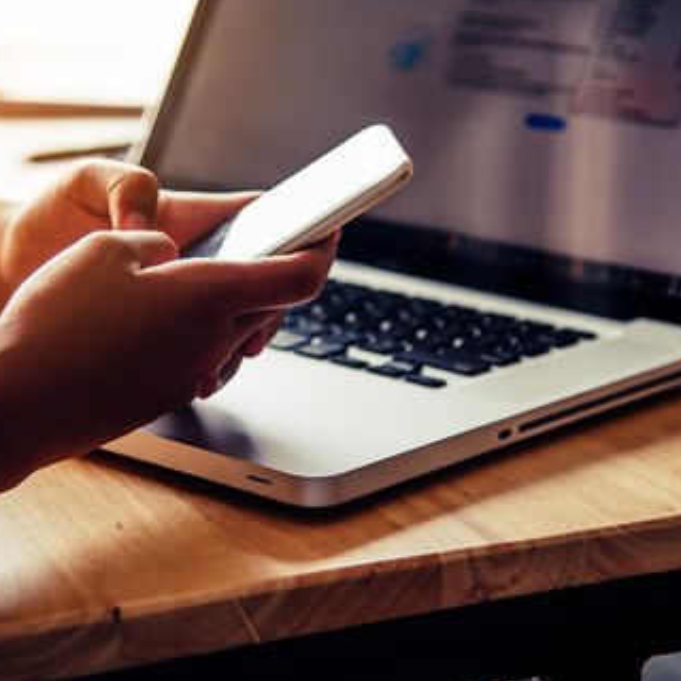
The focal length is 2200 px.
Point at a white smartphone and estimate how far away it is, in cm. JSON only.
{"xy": [313, 198], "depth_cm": 102.7}
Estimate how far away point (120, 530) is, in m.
0.984
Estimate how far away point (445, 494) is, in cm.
102.3
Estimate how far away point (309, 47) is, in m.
1.458
